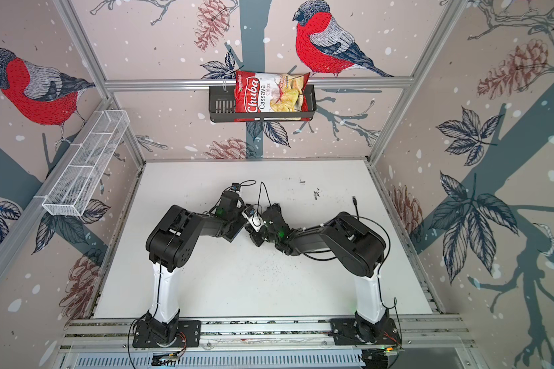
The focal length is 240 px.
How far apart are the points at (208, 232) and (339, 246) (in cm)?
35.0
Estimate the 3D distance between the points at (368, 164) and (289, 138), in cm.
44.4
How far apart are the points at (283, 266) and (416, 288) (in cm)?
45.9
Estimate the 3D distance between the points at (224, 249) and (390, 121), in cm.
93.0
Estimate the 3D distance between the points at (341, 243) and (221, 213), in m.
0.42
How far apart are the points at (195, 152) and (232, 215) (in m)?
0.51
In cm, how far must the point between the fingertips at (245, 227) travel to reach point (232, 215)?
11.8
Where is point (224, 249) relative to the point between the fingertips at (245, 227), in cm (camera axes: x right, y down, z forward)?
-8.1, 7.5, -4.9
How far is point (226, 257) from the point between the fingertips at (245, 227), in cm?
14.0
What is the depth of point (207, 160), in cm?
129.3
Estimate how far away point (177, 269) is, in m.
0.56
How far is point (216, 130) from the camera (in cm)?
117.2
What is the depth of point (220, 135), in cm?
119.5
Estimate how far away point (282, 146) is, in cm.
124.9
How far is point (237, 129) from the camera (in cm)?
117.0
